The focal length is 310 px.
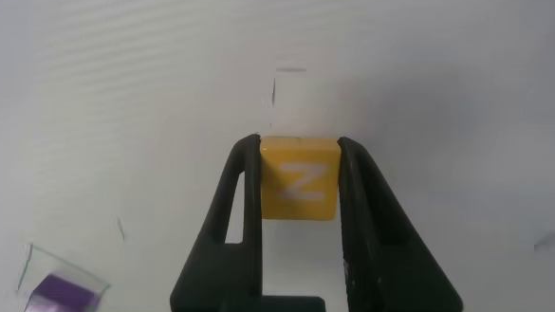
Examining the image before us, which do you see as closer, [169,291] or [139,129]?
[139,129]

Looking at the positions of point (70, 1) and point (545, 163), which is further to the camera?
point (545, 163)

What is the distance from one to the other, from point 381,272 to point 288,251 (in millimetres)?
112

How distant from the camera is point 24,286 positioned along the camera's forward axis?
194mm

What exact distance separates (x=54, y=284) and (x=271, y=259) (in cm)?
13.4

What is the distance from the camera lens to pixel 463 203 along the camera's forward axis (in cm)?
16.4

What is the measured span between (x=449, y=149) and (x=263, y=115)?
0.093 meters

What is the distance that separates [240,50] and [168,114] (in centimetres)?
4.6

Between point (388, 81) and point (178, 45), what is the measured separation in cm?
9.5

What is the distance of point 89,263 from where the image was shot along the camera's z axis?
185mm

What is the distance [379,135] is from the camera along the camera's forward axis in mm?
150

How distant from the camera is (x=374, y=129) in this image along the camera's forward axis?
0.149 metres

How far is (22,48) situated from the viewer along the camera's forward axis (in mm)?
137

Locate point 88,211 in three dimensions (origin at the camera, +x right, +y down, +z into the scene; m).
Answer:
(-0.107, 0.032, 0.171)

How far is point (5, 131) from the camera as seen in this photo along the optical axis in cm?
15.3

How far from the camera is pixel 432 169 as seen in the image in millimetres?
157

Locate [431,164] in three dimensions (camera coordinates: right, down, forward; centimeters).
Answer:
(7.8, 0.4, 15.6)

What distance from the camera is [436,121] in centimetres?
14.7

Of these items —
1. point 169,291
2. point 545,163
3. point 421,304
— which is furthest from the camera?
point 169,291

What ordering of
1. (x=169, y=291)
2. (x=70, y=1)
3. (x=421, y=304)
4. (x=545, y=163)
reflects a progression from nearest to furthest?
(x=421, y=304)
(x=70, y=1)
(x=545, y=163)
(x=169, y=291)

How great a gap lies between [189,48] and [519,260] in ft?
0.704

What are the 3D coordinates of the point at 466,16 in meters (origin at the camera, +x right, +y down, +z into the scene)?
(0.079, -0.058, 0.129)

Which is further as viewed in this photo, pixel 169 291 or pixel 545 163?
pixel 169 291
